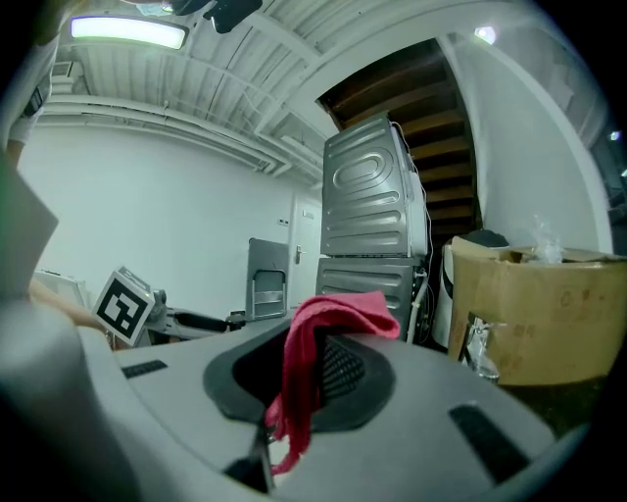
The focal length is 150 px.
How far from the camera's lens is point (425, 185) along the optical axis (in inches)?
55.14

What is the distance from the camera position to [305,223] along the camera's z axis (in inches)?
111.81

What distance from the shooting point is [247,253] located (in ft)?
6.65

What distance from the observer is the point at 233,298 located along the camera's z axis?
184.8cm

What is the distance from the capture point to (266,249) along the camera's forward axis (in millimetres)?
2066

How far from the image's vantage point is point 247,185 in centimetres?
207.3

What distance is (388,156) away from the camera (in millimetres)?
603

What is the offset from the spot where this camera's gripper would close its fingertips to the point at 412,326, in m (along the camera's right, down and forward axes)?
(0.430, 0.252, 0.363)

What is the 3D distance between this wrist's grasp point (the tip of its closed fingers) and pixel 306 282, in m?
2.72

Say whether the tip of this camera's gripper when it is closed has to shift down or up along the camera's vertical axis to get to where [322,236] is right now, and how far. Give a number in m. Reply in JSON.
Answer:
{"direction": "up", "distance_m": 0.129}

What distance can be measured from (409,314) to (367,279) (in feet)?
0.74

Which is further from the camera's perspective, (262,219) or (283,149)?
(262,219)

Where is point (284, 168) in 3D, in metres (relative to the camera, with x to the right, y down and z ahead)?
(-0.328, -1.273, 2.128)

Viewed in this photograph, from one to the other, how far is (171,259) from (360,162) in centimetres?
205.1

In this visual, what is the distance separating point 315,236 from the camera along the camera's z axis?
3.01 m

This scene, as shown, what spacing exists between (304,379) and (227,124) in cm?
250.9

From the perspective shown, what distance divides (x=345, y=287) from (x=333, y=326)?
0.66 meters

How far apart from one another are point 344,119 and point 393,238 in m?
1.60

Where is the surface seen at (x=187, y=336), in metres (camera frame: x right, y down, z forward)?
(-0.149, 0.110, 0.141)

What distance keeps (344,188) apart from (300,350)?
0.83m

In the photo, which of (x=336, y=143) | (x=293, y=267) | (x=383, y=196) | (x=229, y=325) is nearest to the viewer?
(x=229, y=325)

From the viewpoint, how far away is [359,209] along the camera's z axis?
0.70m

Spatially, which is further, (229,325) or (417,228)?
(417,228)

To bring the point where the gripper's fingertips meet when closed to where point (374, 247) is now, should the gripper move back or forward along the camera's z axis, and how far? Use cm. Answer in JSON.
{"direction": "forward", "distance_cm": 51.9}

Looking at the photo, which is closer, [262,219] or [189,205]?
[189,205]

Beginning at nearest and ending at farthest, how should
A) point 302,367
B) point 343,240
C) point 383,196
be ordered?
point 302,367 < point 383,196 < point 343,240

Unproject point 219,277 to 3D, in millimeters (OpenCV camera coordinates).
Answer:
(-1111, 368, 1750)
